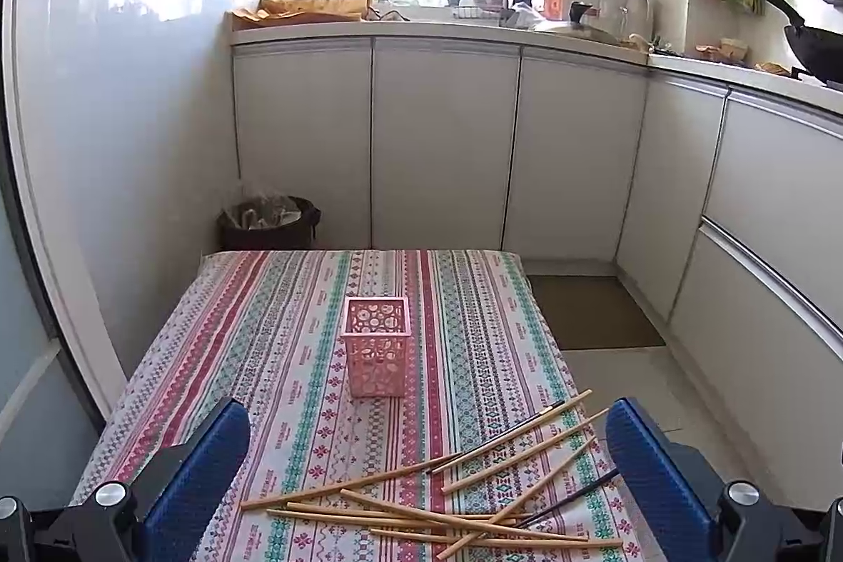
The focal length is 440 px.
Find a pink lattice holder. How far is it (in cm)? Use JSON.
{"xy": [368, 366], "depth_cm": 49.5}
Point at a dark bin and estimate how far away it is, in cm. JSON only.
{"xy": [297, 234], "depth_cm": 104.4}
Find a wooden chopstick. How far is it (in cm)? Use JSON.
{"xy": [547, 443], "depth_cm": 45.3}
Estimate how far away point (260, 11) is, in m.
1.136
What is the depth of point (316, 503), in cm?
38.1
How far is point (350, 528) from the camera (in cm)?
35.9
